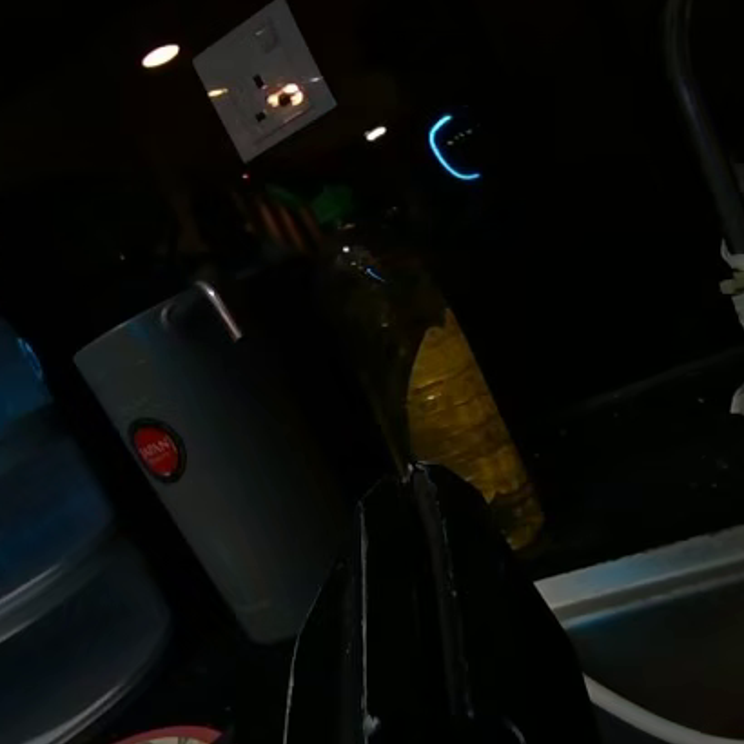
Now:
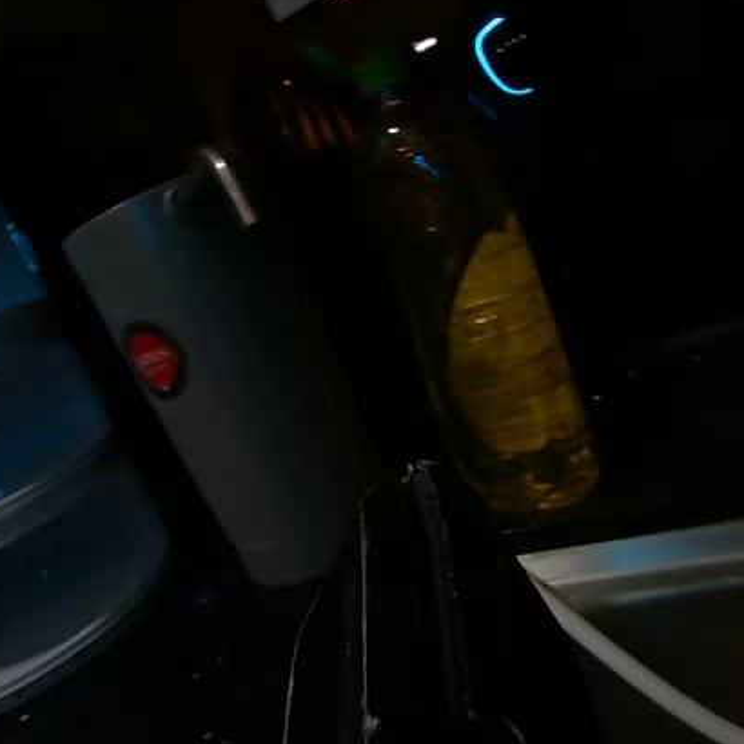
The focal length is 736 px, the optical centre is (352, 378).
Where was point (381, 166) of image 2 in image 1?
[338, 277]
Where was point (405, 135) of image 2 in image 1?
[357, 252]
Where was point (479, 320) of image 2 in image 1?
[430, 397]
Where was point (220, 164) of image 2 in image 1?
[211, 292]
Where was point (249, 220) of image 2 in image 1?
[237, 335]
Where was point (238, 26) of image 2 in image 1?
[212, 166]
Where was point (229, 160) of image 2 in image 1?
[217, 288]
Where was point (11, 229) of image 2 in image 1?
[20, 345]
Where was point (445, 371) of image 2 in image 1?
[406, 441]
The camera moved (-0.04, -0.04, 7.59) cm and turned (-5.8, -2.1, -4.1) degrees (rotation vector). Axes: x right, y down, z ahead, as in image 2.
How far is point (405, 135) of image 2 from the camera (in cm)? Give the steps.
Match in image 1: (357, 252)
Lens distortion: small
Without the rotation = (357, 252) rotated by (5.8, 2.1, 4.1) degrees = (396, 175)
Shift in y = 175 - 135 = 40 px
Pixels from centre = 175 - 378 = -203 px
Depth = (focal length * move down - pixels from centre * move ahead) / shift = (736 * (-0.04) - (-203) * 7.59) / 40 = (-29.44 - (-1540.77)) / 40 = 1511.33 / 40 = 37.8 cm
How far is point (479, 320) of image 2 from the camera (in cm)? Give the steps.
Match in image 1: (430, 397)
Lens distortion: small
Without the rotation = (430, 397) rotated by (5.8, 2.1, 4.1) degrees = (459, 329)
Shift in x = 459 - 479 = -20 px
Pixels from centre = 459 - 352 = 107 px
Depth = (focal length * move right - pixels from centre * move ahead) / shift = (736 * (-0.04) - 107 * 7.59) / (-20) = (-29.44 - 812.13) / (-20) = -841.57 / (-20) = 42.1 cm
